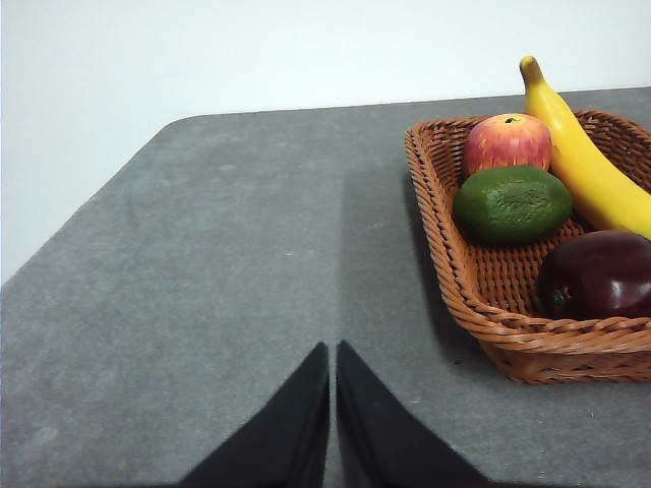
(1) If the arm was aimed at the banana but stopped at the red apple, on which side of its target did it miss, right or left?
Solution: Left
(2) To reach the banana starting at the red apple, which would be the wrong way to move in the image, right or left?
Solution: Left
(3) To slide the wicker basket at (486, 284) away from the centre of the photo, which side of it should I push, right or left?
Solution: Left
